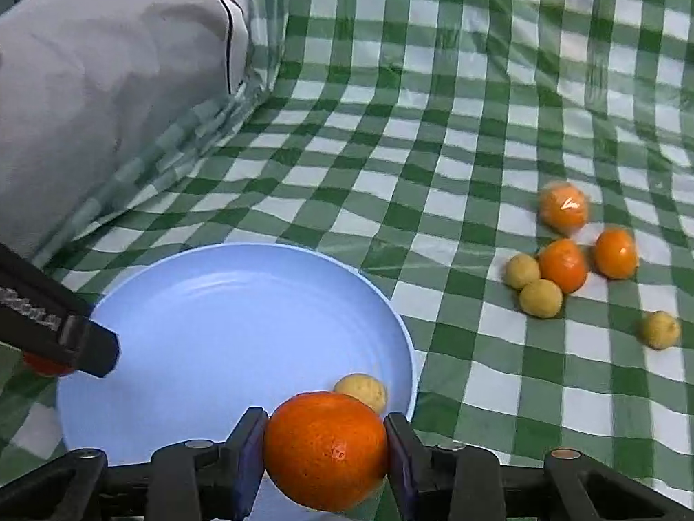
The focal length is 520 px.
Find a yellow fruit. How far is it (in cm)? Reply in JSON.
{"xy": [543, 298], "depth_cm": 32.1}
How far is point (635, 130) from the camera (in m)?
0.462
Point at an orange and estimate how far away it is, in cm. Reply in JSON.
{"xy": [324, 447], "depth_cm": 12.0}
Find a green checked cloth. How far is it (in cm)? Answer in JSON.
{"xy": [653, 25], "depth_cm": 42.5}
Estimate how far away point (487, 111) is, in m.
0.504
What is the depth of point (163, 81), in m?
0.420
